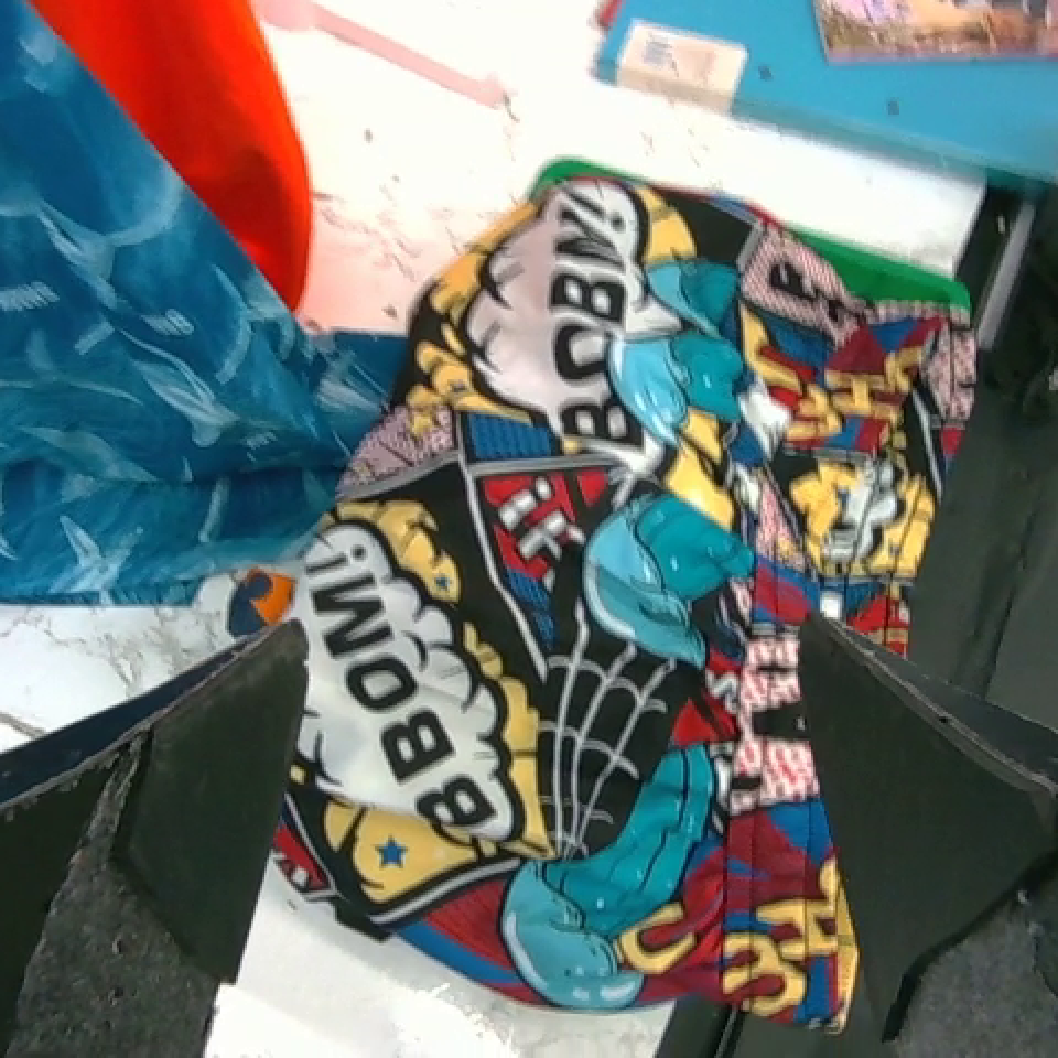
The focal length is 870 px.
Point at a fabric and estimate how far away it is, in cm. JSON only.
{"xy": [662, 441], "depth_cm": 35.0}
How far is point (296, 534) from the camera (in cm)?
45.2
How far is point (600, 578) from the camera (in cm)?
32.9
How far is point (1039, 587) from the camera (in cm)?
46.4
